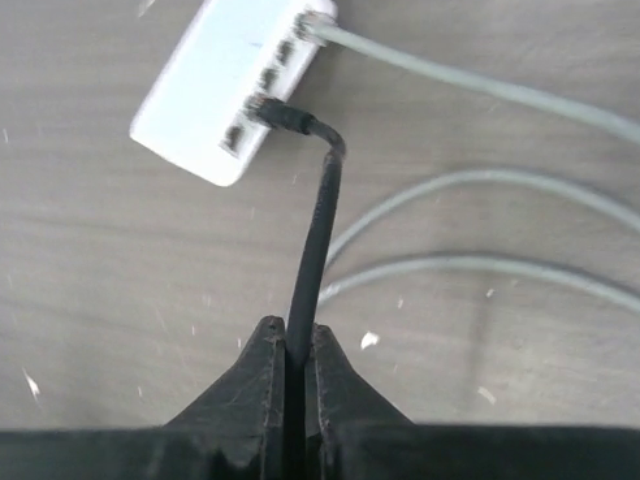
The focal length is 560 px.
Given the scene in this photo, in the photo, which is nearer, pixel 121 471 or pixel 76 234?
pixel 121 471

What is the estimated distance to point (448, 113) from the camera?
0.272m

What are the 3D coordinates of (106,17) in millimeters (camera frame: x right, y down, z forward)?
(-136, -141, 359)

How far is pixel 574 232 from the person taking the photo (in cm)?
25.2

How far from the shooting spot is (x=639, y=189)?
0.240m

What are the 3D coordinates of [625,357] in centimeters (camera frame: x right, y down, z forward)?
(13.4, 5.2, 24.6)

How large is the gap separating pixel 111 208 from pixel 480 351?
0.815 ft

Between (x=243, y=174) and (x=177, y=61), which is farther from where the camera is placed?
(x=243, y=174)

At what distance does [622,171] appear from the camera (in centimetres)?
24.3

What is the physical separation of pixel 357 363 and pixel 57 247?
0.234 metres

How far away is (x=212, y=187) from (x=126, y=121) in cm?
7.8

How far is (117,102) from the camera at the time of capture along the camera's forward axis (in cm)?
36.0

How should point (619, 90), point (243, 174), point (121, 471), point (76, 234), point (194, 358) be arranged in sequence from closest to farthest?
point (121, 471) → point (619, 90) → point (243, 174) → point (194, 358) → point (76, 234)

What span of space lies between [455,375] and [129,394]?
22.3 centimetres

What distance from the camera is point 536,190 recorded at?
25.8 centimetres

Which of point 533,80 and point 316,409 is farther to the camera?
point 533,80

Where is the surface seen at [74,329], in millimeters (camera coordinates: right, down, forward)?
(-175, 64, 394)

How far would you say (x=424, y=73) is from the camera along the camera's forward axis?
10.86 inches

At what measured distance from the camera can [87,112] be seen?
0.372m

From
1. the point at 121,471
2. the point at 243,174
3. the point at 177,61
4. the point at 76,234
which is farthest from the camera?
the point at 76,234

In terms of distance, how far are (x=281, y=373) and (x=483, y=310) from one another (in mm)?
189

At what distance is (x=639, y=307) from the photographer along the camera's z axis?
241 millimetres

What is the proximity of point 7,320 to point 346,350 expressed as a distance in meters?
0.284
